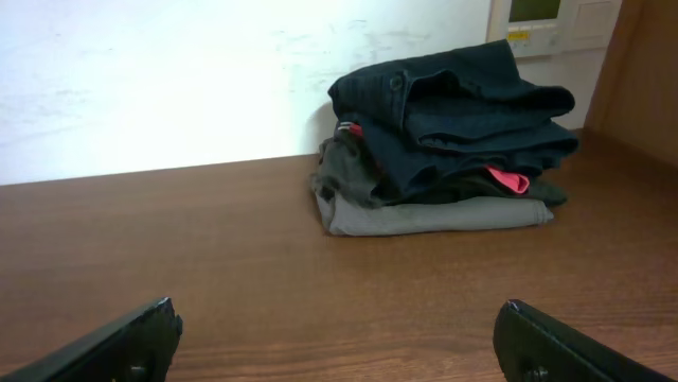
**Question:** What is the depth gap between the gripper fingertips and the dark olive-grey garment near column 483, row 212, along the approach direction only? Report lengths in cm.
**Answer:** Approximately 28.1 centimetres.

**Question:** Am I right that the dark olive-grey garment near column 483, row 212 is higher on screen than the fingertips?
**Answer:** Yes.

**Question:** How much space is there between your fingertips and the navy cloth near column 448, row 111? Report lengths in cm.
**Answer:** Estimated at 32.3 centimetres.

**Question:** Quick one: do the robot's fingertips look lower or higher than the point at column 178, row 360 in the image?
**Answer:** In the image, the robot's fingertips appear higher than the point at column 178, row 360.

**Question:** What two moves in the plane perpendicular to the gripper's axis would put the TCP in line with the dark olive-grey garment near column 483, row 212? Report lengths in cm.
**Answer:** Go 17.0 centimetres right and 11.9 centimetres down.

